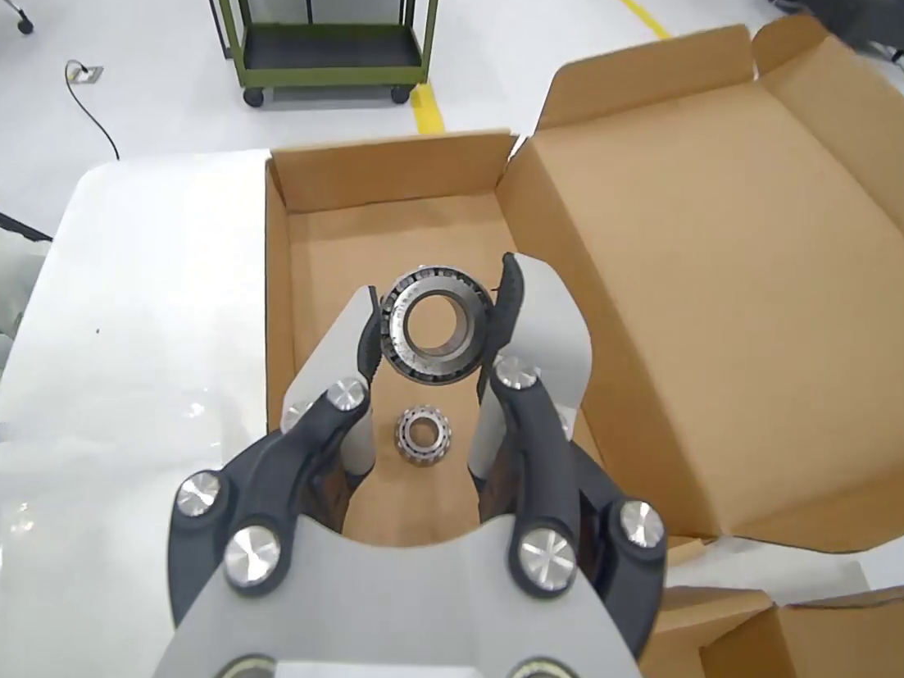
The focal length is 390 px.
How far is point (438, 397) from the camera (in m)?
0.276
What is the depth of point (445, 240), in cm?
34.8
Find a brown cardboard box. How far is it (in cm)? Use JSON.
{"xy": [752, 245], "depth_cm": 24.6}
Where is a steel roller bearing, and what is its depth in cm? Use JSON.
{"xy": [439, 366], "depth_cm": 12.5}
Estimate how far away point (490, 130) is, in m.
0.329
